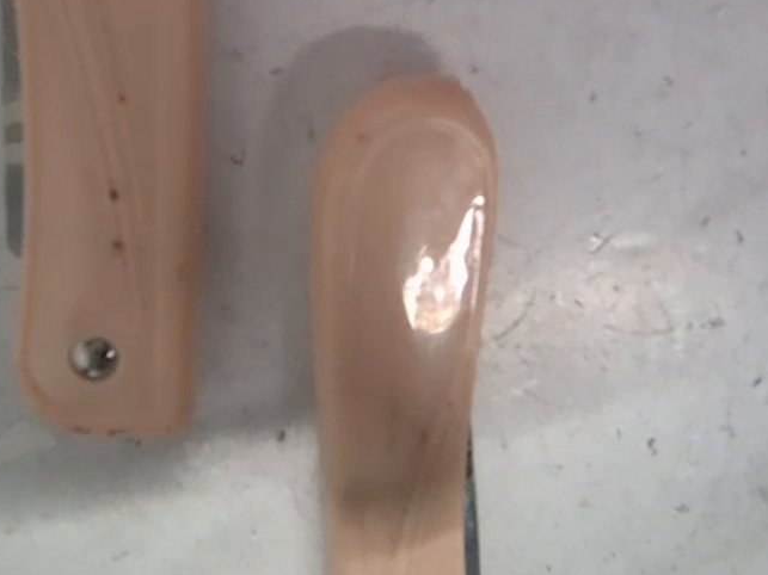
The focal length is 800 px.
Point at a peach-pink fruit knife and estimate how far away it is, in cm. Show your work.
Pixel: (401, 384)
Edges: (316, 419), (471, 423)
Size in the image = sqrt((471 - 316)^2 + (423 - 419)^2) = 155 px
Physical size ≈ 2.0 cm
Distance from the camera = focal length * physical size / size in the image = 800 * 2.0 / 155 = 10.3 cm
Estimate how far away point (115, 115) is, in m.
0.08
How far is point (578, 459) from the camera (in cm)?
12.0
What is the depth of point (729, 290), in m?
0.11
